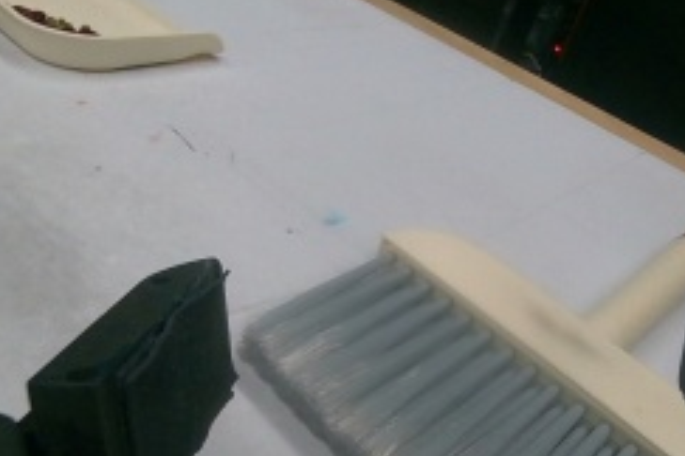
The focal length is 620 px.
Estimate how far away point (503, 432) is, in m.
0.183
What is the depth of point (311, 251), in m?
0.250
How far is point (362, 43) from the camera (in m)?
0.464
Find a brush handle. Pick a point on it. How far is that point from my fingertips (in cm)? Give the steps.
Where the fingertips would meet: pixel (456, 311), depth ≈ 11.2 cm
Brush handle: pixel (661, 282), depth ≈ 26.5 cm
Ahead = object depth − fingertip depth = 26.5 − 11.2 = 15.3 cm
Right of the fingertips ≈ 10.1 cm
Down from the fingertips ≈ -0.3 cm
Distance = √(ahead² + right² + down²) = √(15.3² + 10.1² + (-0.3)²) = 18.3 cm
